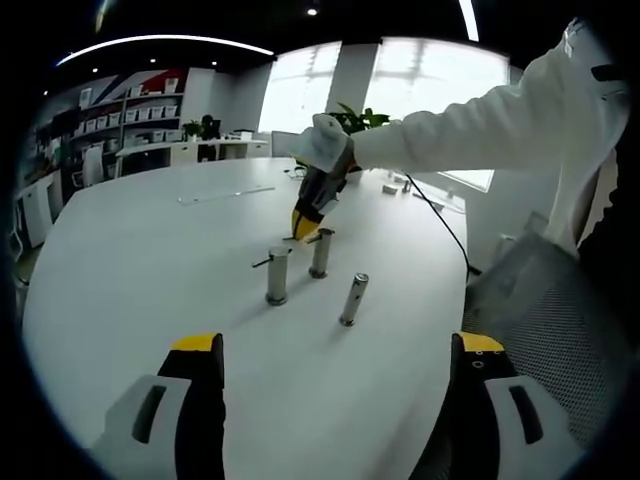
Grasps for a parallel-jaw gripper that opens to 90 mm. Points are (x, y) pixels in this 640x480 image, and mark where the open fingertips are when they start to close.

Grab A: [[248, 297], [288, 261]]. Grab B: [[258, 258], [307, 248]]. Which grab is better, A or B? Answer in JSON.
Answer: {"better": "A", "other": "misses"}

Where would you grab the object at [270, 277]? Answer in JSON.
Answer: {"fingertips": [[256, 268], [292, 288]]}

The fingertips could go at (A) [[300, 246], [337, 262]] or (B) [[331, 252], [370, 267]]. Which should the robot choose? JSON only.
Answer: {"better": "A", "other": "finger_hits_object"}

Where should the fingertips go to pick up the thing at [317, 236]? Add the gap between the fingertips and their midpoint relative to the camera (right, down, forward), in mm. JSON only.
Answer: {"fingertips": [[302, 250], [332, 253]], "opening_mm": 40, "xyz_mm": [-21, 11, 275]}

